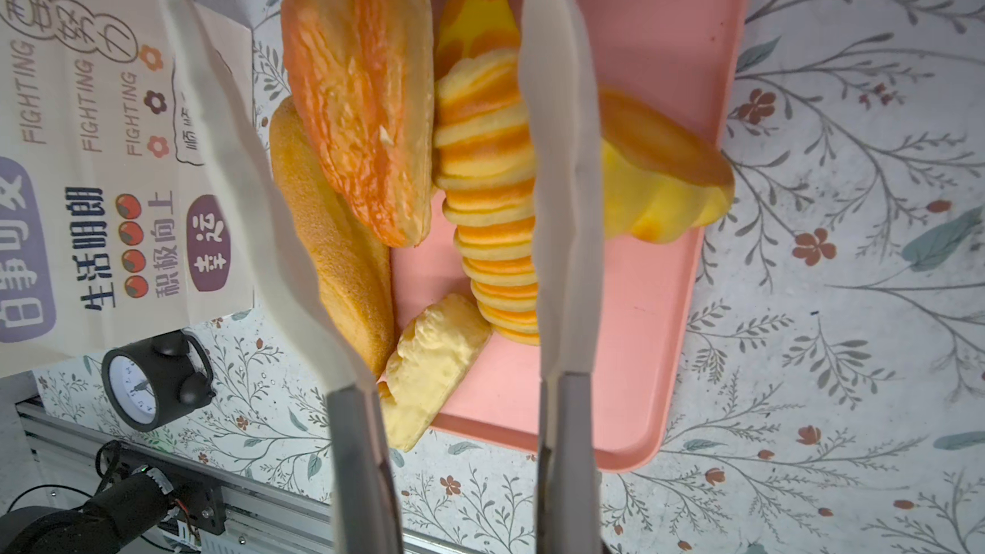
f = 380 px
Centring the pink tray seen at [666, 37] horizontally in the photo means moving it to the left.
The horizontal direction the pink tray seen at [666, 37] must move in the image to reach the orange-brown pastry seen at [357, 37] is left.
